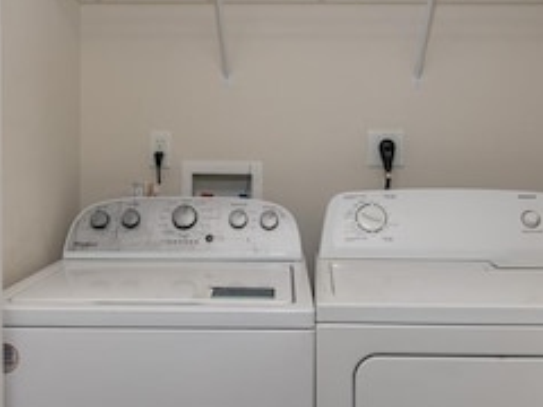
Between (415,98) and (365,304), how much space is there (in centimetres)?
107

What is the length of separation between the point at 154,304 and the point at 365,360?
0.51m

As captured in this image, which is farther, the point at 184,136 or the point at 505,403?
the point at 184,136

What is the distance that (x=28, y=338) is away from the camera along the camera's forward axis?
62.7 inches

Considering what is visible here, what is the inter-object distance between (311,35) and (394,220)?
76cm

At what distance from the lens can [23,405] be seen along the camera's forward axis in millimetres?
1610

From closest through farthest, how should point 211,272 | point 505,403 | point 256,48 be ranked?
1. point 505,403
2. point 211,272
3. point 256,48

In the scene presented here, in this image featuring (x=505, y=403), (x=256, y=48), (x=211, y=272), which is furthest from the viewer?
(x=256, y=48)

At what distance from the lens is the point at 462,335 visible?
1.55 m

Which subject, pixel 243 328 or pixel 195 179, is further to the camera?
pixel 195 179

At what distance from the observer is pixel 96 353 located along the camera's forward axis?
1588 mm

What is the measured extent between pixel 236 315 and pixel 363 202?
0.74m

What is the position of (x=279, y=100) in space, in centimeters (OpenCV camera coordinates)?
(3, -39, 240)

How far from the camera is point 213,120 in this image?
241 cm

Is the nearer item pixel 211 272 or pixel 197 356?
pixel 197 356

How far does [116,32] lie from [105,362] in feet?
4.21

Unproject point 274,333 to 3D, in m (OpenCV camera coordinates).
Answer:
(0.01, 0.30, 1.57)

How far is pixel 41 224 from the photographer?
80.5 inches

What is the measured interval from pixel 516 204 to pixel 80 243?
1.41 m

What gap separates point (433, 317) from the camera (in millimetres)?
1547

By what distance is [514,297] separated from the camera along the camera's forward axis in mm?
1622

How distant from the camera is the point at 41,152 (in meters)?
2.03

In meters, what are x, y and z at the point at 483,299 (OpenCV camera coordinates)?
(0.51, 0.23, 1.60)
